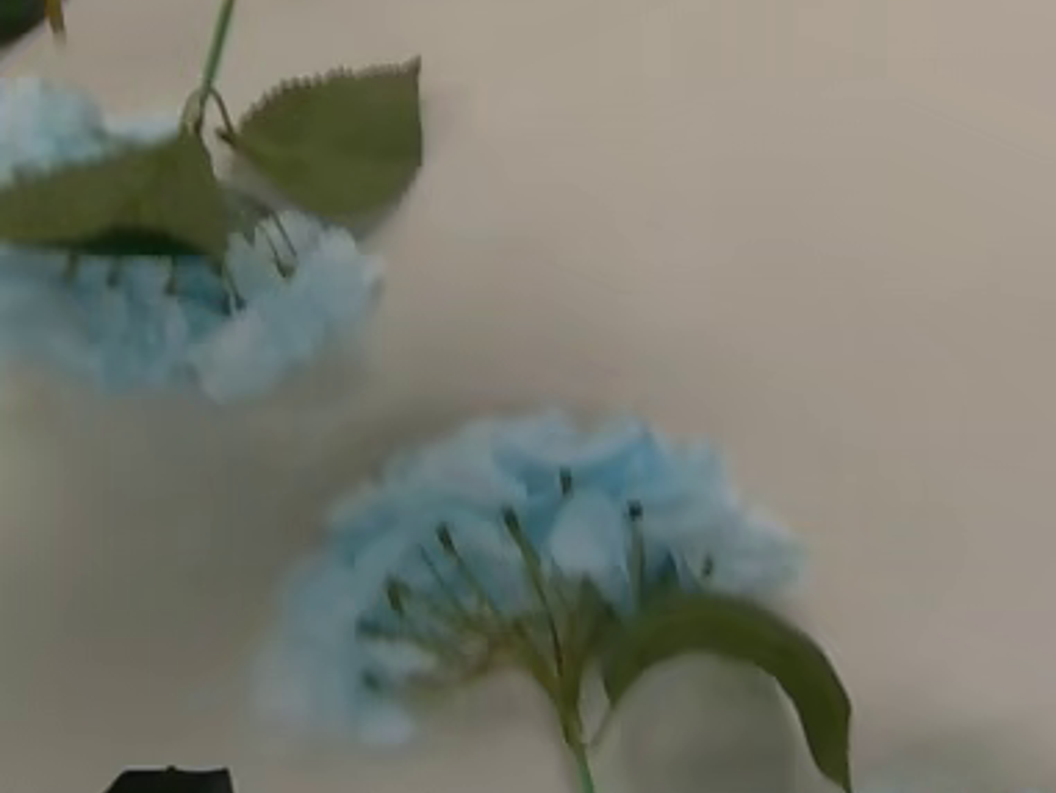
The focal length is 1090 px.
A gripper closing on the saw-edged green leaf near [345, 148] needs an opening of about 8 cm.
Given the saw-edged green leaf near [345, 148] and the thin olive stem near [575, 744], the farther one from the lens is the saw-edged green leaf.
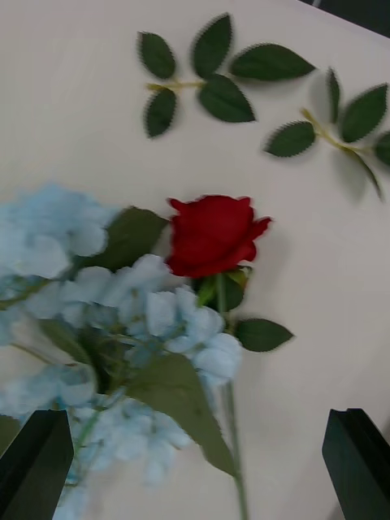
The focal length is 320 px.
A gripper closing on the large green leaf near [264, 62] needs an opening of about 3 cm.
